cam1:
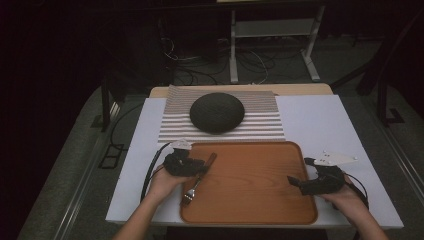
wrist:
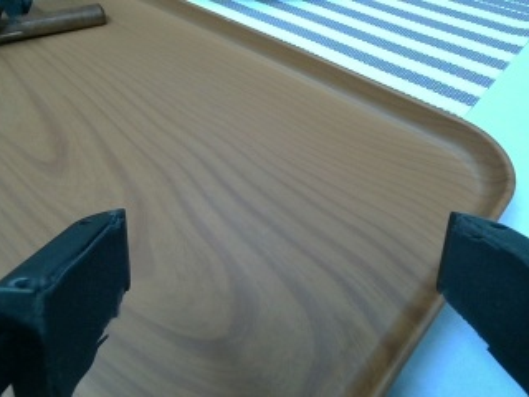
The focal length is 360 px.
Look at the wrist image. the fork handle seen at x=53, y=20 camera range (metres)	0.252
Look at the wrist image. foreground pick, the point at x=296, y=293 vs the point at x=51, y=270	point at x=51, y=270
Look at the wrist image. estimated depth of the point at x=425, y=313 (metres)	0.125
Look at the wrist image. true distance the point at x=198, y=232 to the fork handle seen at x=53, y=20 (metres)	0.217
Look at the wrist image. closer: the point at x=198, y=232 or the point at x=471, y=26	point at x=198, y=232
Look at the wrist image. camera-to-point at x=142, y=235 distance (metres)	0.148
